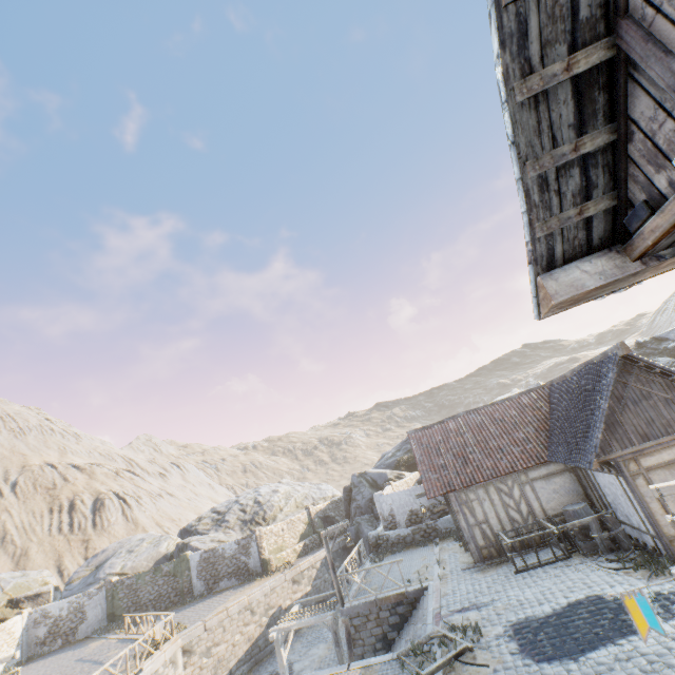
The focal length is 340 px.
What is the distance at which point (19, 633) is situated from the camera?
24719 millimetres

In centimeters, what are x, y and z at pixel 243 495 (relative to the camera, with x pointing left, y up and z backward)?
(1157, -1933, -4138)

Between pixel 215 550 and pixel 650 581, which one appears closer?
pixel 650 581

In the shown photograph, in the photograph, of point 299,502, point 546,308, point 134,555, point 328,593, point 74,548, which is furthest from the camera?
point 74,548

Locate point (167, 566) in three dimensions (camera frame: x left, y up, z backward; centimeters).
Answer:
(1352, -1821, -2680)

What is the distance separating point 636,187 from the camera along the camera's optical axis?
225 cm

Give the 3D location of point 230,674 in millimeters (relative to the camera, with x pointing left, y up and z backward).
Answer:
(5952, -18736, -18766)

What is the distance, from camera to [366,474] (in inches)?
1313

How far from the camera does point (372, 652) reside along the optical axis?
13836 mm

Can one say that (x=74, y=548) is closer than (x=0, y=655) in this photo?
No

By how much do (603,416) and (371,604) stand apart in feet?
38.6

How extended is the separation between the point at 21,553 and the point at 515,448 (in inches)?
2390

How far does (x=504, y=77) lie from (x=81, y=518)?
68598 millimetres

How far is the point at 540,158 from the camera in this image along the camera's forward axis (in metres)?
2.24

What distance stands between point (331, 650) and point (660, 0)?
2532 cm

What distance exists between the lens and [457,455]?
16438 mm

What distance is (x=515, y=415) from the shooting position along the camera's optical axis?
55.7 feet

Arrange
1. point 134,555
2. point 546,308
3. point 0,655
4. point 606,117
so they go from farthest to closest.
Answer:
1. point 134,555
2. point 0,655
3. point 546,308
4. point 606,117

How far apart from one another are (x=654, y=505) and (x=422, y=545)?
1267 cm

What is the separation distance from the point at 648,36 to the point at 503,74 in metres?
0.70

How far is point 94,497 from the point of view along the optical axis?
55.8 m

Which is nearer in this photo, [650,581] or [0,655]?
[650,581]

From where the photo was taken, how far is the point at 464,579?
13.2m
